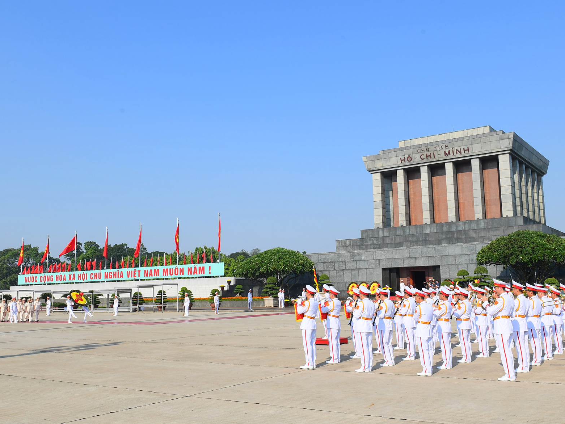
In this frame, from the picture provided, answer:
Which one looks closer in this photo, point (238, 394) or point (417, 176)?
point (238, 394)

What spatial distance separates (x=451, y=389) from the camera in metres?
9.01

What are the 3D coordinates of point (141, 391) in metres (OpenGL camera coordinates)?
(-2.45, -3.12, -9.20)

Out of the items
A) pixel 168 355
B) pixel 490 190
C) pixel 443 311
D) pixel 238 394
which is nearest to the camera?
pixel 238 394

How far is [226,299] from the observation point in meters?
49.8

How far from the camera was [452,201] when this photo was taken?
179 ft

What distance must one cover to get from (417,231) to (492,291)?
34560 millimetres

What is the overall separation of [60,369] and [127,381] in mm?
2700

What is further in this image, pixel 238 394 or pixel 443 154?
pixel 443 154

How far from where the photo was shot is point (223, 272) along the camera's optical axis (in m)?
57.4

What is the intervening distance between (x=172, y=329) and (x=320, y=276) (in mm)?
28831

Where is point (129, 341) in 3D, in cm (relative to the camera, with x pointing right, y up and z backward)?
(-536, -454, -1858)

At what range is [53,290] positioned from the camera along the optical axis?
66.2 metres

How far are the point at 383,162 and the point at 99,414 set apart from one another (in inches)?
2102

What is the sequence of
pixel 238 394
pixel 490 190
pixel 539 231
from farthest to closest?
1. pixel 490 190
2. pixel 539 231
3. pixel 238 394

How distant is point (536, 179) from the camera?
6252 centimetres

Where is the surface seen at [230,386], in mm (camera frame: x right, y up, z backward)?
(-937, -3138, -9547)

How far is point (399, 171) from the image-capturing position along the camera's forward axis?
5774 centimetres

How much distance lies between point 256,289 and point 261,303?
592 centimetres

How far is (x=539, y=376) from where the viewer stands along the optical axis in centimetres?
1025

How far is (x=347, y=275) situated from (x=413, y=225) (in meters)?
9.93

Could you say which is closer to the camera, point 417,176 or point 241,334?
point 241,334

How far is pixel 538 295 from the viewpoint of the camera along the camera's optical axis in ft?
40.1
